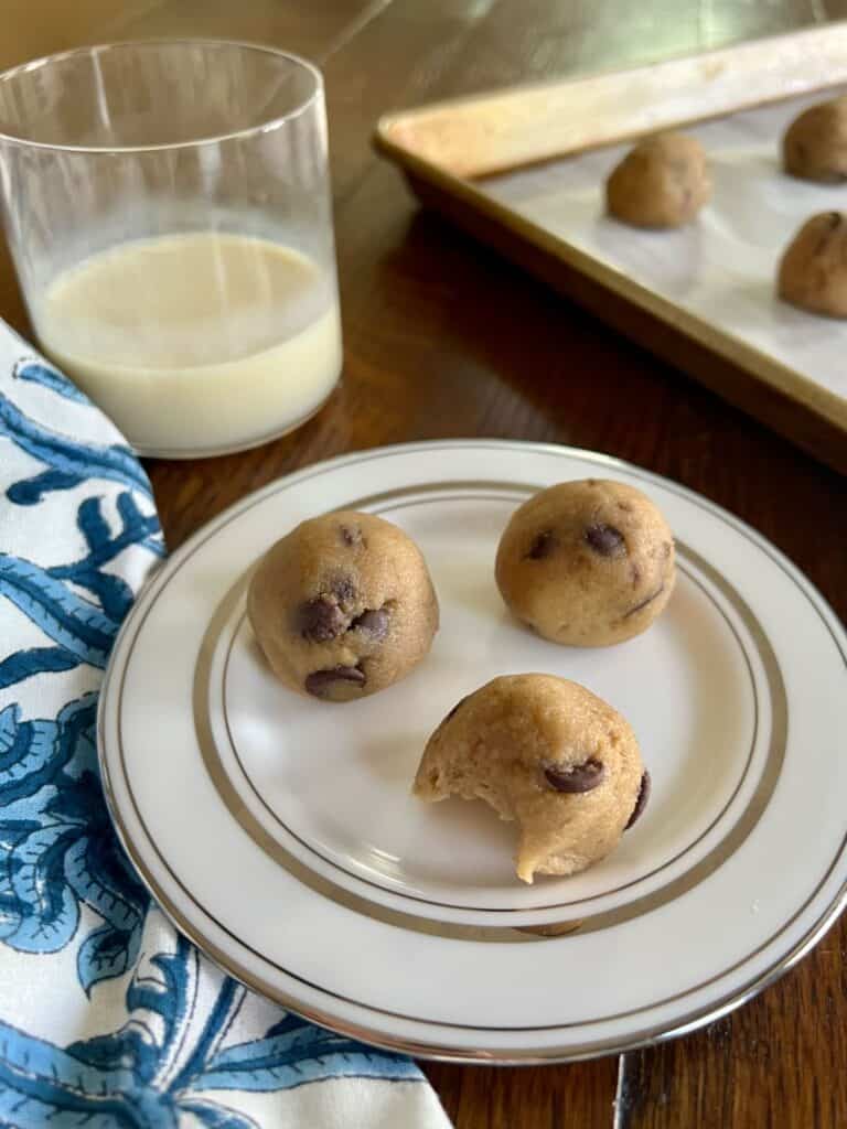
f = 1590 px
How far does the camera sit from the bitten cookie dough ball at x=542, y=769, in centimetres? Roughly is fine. 28cm
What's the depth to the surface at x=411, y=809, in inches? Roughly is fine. 12in
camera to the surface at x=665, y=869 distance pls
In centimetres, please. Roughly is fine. 28cm
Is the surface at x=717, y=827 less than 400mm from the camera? Yes
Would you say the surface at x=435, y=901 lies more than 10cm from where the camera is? Yes
